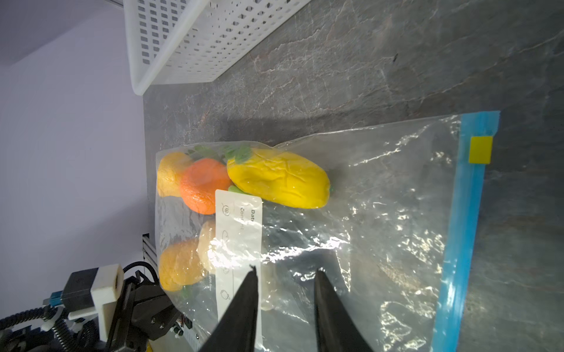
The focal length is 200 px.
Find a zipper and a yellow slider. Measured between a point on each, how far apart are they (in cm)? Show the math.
Zipper: at (461, 228), depth ≈ 12.9 cm
Yellow slider: at (480, 150), depth ≈ 11.9 cm
Gap across the image ≈ 4.7 cm
Depth gap = 12.9 − 11.9 = 1.0 cm
Straight-line distance = √(gap across the image² + depth gap²) = √(4.7² + 1.0²) = 4.8 cm
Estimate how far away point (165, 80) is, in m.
0.255
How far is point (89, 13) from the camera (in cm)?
57.9
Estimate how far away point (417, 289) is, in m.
0.145
